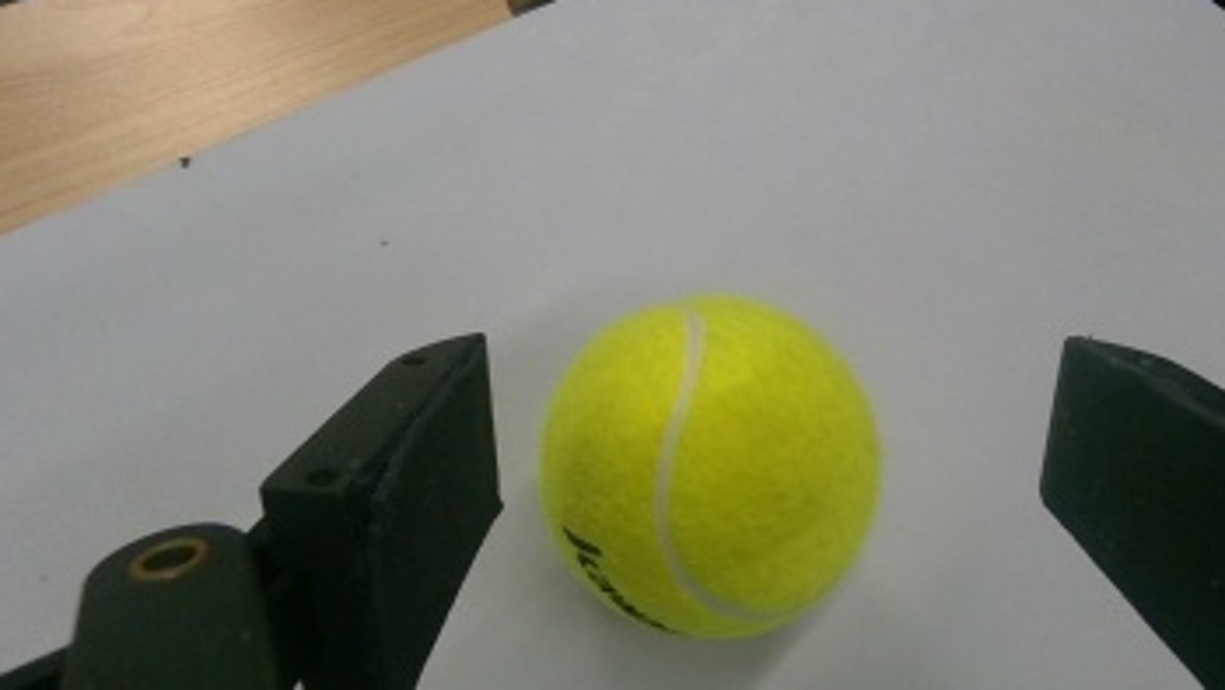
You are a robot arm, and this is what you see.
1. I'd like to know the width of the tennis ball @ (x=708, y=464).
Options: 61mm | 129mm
61mm
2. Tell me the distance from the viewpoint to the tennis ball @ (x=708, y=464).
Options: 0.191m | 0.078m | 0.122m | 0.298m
0.122m
